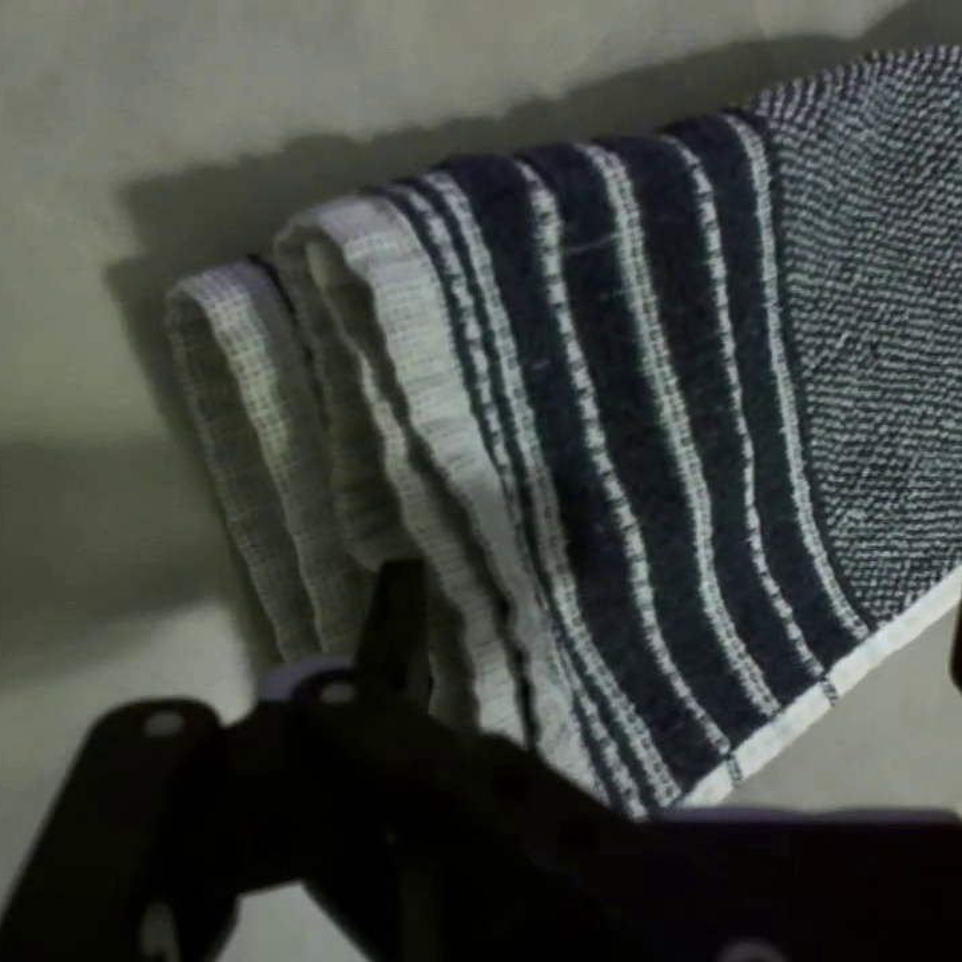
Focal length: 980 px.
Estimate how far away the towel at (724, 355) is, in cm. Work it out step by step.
Real size ≈ 13.5 cm
Edge pixels: (668, 127), (814, 720)
Apparent size = √((814 − 668)² + (720 − 127)²) = 611 px
Depth = focal length × real size ÷ apparent size = 980 × 13.5 ÷ 611 = 21.7 cm
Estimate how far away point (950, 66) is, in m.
0.250
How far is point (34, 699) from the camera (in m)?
0.166
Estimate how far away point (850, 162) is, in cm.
23.5
